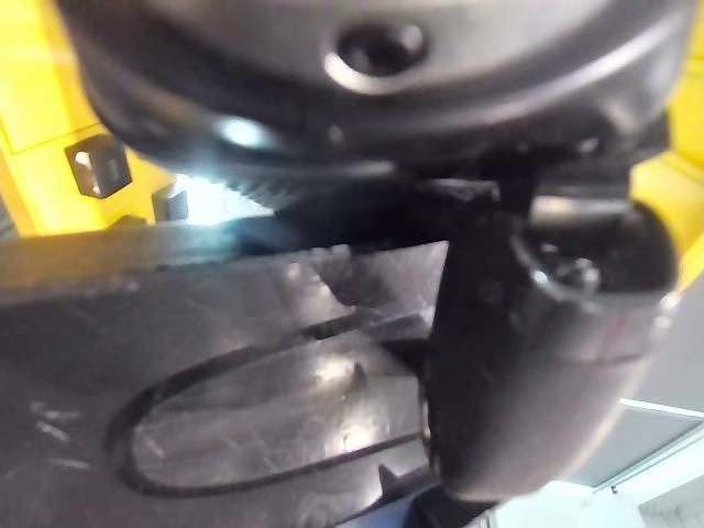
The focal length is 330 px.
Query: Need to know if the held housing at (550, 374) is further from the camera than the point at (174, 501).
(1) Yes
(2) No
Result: 2
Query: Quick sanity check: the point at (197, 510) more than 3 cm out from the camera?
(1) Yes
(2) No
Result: 1
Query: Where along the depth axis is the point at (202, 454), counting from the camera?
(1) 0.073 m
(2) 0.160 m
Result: 1
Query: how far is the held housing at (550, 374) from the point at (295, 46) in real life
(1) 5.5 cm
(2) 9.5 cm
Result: 1
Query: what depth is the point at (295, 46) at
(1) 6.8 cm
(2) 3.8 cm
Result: 2
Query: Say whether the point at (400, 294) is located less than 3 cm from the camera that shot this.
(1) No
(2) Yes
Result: 1
